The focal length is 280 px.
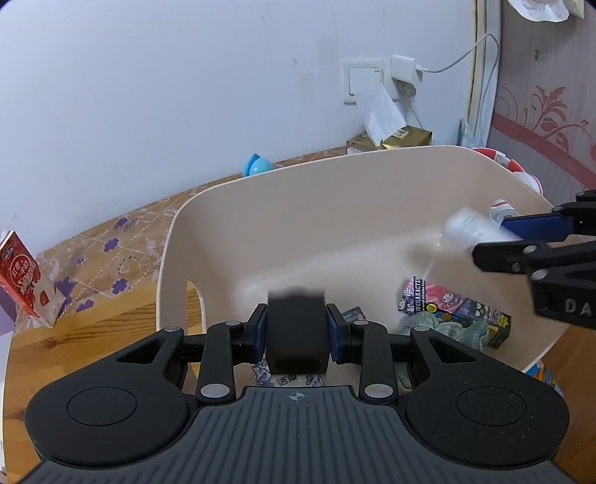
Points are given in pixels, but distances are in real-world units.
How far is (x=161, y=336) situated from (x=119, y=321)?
0.812 ft

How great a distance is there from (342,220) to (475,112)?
2.036 feet

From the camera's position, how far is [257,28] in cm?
33.6

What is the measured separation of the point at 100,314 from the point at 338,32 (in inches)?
22.30

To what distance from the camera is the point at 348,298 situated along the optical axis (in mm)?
266

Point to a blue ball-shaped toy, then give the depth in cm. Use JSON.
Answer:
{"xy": [255, 166], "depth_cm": 36.1}

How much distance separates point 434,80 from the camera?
0.50 metres

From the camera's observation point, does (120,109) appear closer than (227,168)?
Yes

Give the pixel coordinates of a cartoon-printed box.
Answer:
(447, 313)

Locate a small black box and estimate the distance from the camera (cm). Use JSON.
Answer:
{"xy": [296, 328], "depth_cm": 12.6}

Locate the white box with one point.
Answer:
(469,227)

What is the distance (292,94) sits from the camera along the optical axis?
0.43 m

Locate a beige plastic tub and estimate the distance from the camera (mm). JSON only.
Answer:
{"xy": [298, 223], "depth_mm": 261}

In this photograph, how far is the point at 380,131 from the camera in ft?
1.26

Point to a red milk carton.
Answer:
(26,276)

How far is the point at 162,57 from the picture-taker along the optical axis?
0.31 meters

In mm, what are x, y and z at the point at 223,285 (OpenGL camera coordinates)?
(-72, -40, -263)

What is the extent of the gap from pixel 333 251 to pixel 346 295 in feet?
0.17

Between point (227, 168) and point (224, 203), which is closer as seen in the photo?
point (224, 203)

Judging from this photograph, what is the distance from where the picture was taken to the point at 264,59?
37.5 centimetres

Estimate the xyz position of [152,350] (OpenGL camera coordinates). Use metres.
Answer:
(-0.050, -0.037, -0.081)

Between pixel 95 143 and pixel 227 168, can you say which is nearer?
pixel 95 143

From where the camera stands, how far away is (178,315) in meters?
0.15
